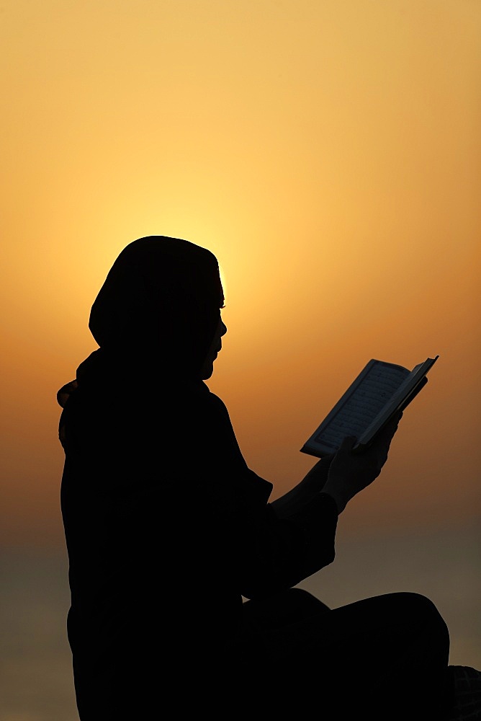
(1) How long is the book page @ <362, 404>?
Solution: roughly 0.18 metres
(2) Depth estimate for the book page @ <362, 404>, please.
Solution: roughly 2.27 metres
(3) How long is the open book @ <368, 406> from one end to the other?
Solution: roughly 0.27 metres
